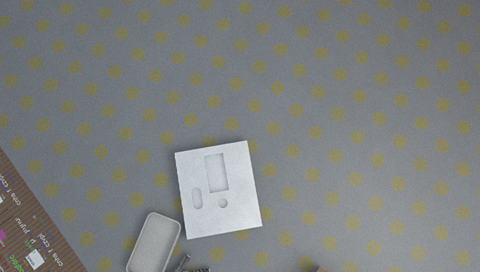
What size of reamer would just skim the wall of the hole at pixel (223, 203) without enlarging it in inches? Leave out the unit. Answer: 0.5
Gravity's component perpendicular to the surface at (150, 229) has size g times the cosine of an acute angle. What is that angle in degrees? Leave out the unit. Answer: 0
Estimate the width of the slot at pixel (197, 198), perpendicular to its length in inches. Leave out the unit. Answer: 0.5
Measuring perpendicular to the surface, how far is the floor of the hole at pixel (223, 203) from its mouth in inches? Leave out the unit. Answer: 0.2
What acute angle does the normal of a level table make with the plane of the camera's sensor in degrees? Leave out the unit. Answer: 81
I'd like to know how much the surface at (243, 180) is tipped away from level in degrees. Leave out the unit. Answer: 0
